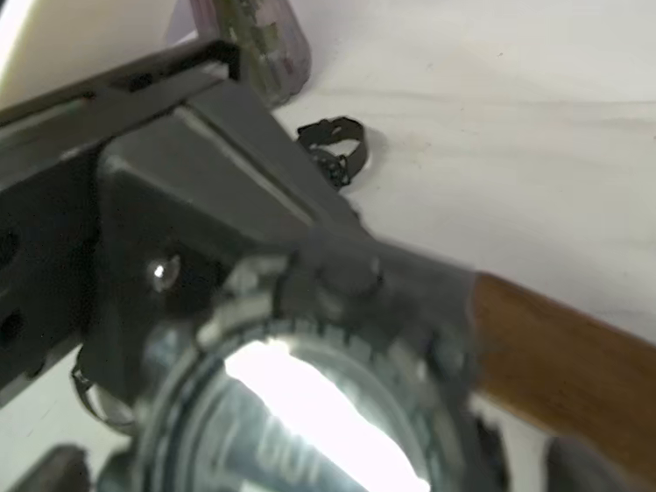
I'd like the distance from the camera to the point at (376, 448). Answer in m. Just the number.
0.068

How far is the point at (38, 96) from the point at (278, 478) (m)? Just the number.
0.086

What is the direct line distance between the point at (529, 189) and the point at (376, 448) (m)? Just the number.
0.389

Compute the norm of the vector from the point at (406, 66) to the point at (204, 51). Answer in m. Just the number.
0.413

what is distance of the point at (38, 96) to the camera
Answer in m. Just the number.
0.114

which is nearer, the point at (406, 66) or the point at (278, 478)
point at (278, 478)

